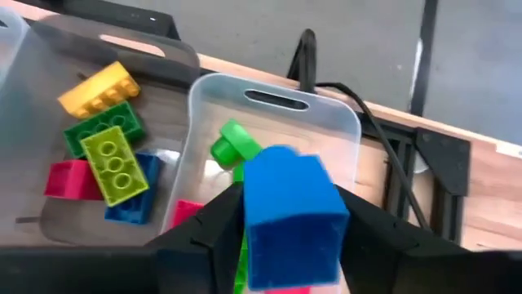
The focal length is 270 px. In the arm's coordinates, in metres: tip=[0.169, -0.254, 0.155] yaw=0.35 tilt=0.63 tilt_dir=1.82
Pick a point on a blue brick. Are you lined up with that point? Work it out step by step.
Blue brick: at (289, 216)
Where the gripper would land if lowered vertically: (286, 193)
Offset right in the picture ≈ -0.003 m
Offset up in the picture ≈ -0.009 m
Picture right, in the arm's axes = (cos(yaw), sin(yaw)) = (cos(0.35), sin(0.35)) = (0.939, 0.343)
Picture up, in the arm's axes = (-sin(yaw), cos(yaw)) = (-0.343, 0.939)
Move = offset right × picture right + offset up × picture up = -0.003 × (0.939, 0.343) + (-0.009) × (-0.343, 0.939) = (0.000, -0.009) m
Target = tip + move = (0.169, -0.254) + (0.000, -0.009) = (0.169, -0.263) m
Distance to move = √(0.000² + (-0.009)²) = 0.009 m
Lined up (within 0.02 m)? 0.009 < 0.02, so yes
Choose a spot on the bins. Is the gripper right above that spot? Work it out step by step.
Bins: at (277, 114)
Where the gripper would land if lowered vertically: (286, 193)
Offset right in the picture ≈ 0.017 m, after correcting for the viewing angle (in raw pixels, the point is left of the landing spot)
Offset up in the picture ≈ 0.094 m
Picture right, in the arm's axes = (cos(yaw), sin(yaw)) = (cos(0.35), sin(0.35)) = (0.939, 0.343)
Picture up, in the arm's axes = (-sin(yaw), cos(yaw)) = (-0.343, 0.939)
Move = offset right × picture right + offset up × picture up = 0.017 × (0.939, 0.343) + 0.094 × (-0.343, 0.939) = (-0.016, 0.094) m
Target = tip + move = (0.169, -0.254) + (-0.016, 0.094) = (0.153, -0.160) m
Distance to move = √((-0.016)² + 0.094²) = 0.095 m
Lined up (within 0.02 m)? 0.095 ≥ 0.02, so no
